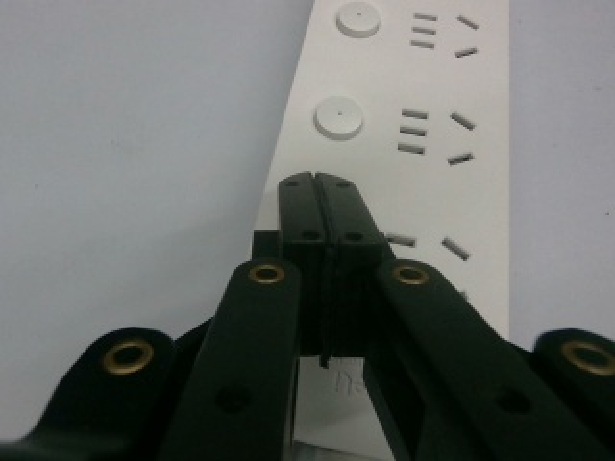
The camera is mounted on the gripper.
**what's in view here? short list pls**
black gripper, white power strip, pale surface

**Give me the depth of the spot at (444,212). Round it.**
12 cm

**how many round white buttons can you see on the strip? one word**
Two

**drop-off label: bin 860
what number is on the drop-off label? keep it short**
bin 860

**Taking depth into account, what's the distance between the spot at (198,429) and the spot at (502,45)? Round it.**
15 cm

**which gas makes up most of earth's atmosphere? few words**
nitrogen

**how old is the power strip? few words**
can't tell from the photo

